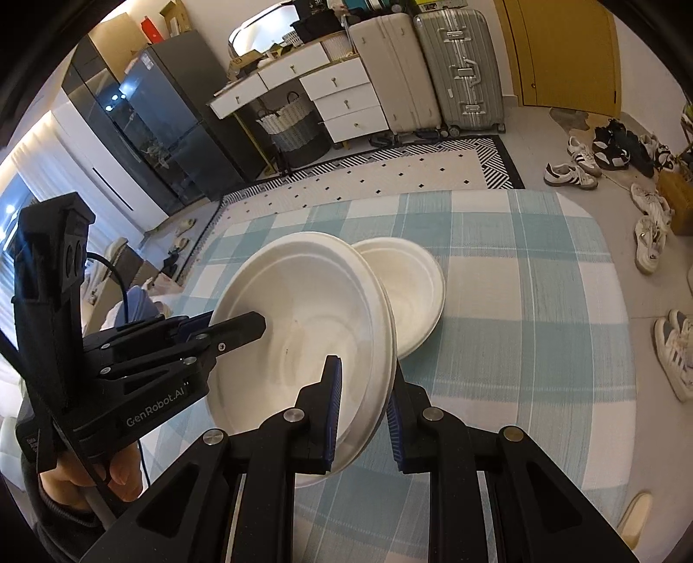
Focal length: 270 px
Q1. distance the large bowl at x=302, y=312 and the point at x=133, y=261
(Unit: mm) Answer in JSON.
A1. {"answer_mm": 1747}

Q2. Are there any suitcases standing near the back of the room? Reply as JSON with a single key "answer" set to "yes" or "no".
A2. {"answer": "yes"}

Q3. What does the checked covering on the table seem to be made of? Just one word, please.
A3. Fabric

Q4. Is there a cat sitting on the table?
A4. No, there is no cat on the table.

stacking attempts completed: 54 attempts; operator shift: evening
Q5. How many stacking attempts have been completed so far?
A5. 54 stacking attempts have been completed so far.

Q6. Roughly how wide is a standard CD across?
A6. A standard CD is about 12 centimetres across.

